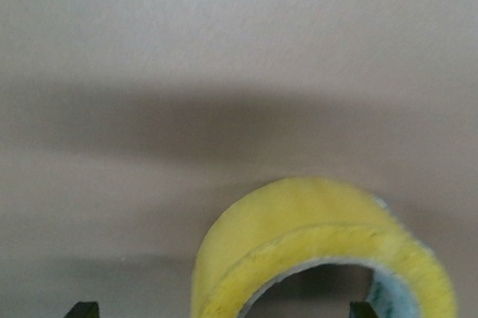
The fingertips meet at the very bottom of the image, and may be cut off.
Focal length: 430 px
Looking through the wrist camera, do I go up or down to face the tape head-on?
Up.
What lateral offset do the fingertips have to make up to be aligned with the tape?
Right: 27mm.
